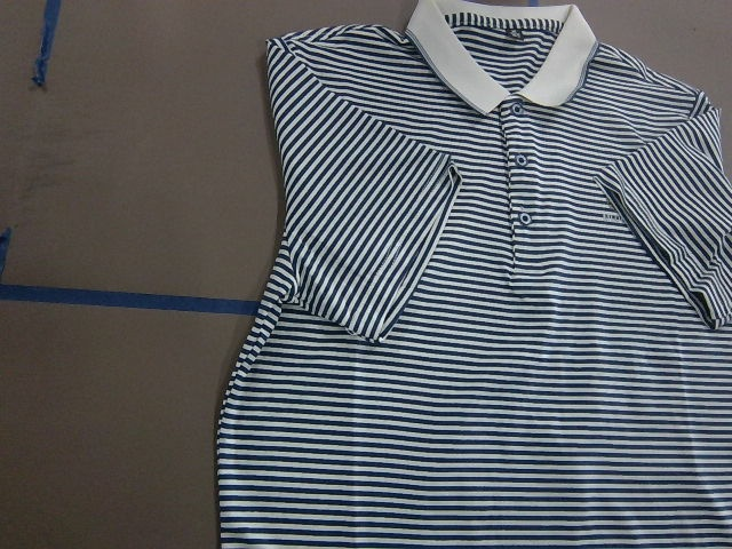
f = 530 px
I want to know how far the surface at (x=101, y=531) is from the camera. I need it in metres. Tell me briefly.
Somewhere near 0.313 metres.
Who is nearer to the camera, the surface at (x=613, y=484) or the surface at (x=275, y=514)? Tell me briefly.
The surface at (x=275, y=514).
How far from the surface at (x=613, y=484) is the surface at (x=100, y=488), in metres? Tell me briefly.
Around 0.349 metres, point to point.
Depth estimate for the surface at (x=273, y=95), please. I need it in metres. Tell me briefly.
Roughly 0.408 metres from the viewpoint.
Estimate the camera's range to the surface at (x=283, y=30). I need it in metres. Answer in a sentence.
I'd say 0.434 metres.
The surface at (x=100, y=488) or the surface at (x=483, y=483): which one is farther away from the camera? Answer in a sentence.
The surface at (x=483, y=483) is farther.
How far are the surface at (x=101, y=531) and the surface at (x=283, y=30) from each other, in metres? Answer in a sentence.
They're about 0.382 metres apart.
